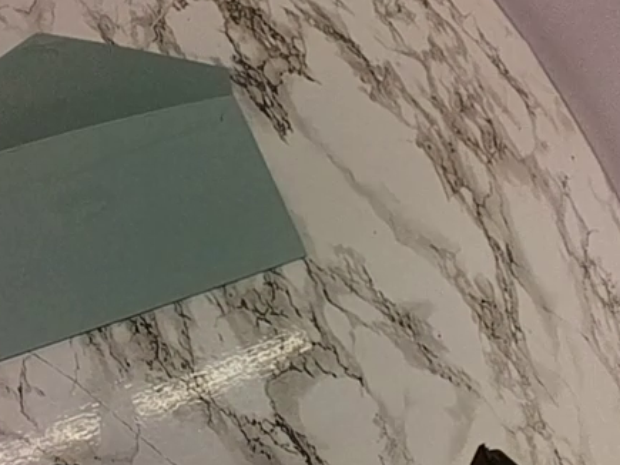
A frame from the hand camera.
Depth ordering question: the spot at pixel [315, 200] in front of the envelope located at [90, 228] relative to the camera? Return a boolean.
false
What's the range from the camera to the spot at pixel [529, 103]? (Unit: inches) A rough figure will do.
16 inches or so.
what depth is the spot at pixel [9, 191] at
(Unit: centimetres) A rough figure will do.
22 centimetres from the camera.
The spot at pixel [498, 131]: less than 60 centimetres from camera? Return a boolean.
true
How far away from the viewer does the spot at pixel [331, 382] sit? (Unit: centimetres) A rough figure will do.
Roughly 25 centimetres.
